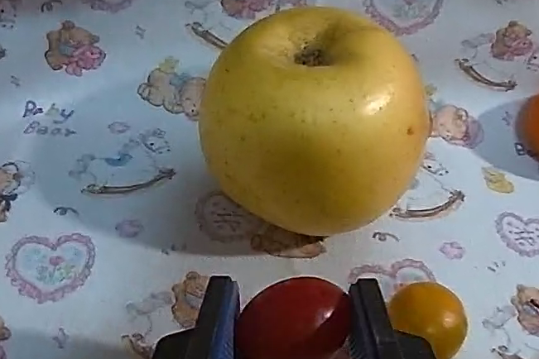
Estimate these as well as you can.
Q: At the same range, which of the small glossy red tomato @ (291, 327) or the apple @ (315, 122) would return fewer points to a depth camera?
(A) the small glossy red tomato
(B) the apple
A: A
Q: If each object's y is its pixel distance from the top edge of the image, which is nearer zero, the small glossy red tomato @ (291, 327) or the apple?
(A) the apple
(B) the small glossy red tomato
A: A
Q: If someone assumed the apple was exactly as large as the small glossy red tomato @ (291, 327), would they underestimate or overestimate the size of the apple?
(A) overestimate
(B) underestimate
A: B
